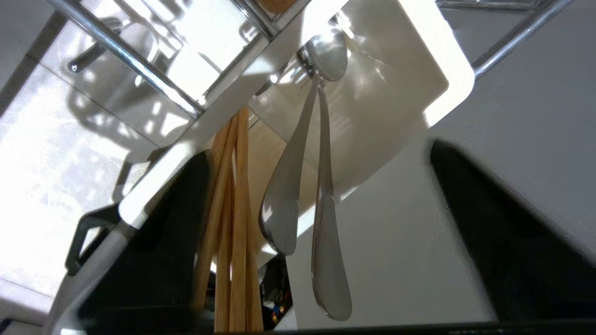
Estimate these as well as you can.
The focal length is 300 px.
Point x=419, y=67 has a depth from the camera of 5.9 inches.
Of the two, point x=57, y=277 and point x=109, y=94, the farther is point x=57, y=277.
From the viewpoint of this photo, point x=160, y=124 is 28.4 inches away.
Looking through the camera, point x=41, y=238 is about 32.1 inches away.
